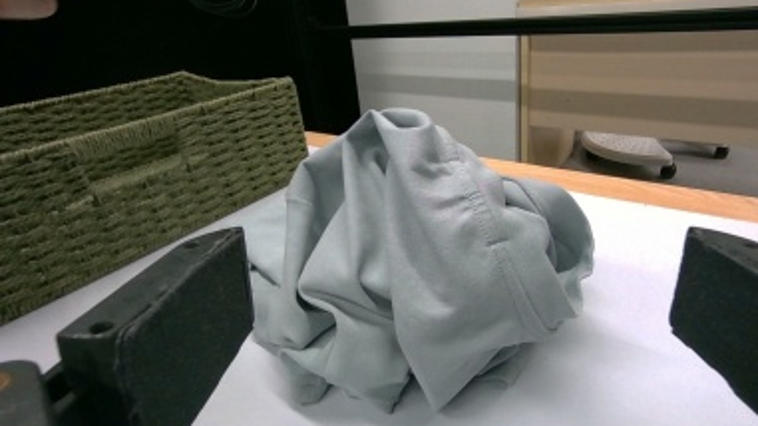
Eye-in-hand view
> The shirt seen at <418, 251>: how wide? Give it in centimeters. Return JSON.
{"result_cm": 17.1}
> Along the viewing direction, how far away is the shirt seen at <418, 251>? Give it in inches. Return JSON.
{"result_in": 7.6}
